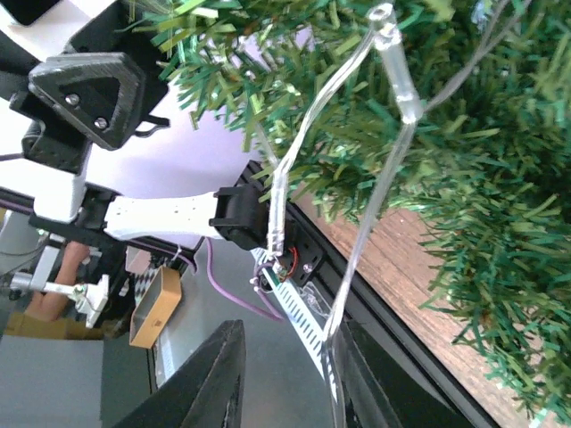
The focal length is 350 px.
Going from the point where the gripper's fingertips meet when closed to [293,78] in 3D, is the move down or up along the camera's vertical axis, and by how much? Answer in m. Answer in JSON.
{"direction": "up", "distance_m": 0.076}

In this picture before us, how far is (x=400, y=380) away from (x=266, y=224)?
482 mm

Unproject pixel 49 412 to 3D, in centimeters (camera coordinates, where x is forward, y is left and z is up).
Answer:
(299.0, 203.3, -172.3)

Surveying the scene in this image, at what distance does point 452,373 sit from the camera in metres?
0.342

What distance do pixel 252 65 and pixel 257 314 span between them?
545 millimetres

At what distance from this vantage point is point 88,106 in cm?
23.0

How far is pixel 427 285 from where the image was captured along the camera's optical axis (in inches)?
15.53

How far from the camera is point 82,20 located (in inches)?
9.76

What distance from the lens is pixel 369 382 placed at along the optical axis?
0.065 m

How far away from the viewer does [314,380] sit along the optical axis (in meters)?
0.467

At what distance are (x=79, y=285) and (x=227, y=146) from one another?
92.4 cm

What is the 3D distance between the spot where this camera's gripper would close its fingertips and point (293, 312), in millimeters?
466

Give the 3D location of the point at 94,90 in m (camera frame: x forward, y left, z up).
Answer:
(0.224, 0.123, 0.080)

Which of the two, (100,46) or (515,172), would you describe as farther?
(100,46)

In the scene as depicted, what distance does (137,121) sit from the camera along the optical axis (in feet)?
0.777

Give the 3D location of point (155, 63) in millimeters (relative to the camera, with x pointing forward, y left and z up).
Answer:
(267, 99, 116)

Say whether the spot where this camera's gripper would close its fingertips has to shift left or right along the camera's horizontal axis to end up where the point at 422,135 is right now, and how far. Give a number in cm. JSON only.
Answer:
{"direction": "right", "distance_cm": 3.7}

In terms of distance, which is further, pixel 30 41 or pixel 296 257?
pixel 296 257

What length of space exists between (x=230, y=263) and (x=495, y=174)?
0.638 metres

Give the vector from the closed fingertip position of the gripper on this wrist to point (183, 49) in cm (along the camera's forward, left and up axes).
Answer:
(2.0, 3.5, 8.9)

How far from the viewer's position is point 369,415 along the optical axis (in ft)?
0.216

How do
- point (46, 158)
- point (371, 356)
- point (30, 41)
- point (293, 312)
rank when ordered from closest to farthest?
point (371, 356), point (30, 41), point (46, 158), point (293, 312)

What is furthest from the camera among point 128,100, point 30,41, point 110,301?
point 110,301

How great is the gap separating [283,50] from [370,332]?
1.291 ft

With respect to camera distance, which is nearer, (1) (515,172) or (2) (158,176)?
(1) (515,172)

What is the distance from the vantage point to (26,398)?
9.796 ft

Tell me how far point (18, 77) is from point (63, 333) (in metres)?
4.126
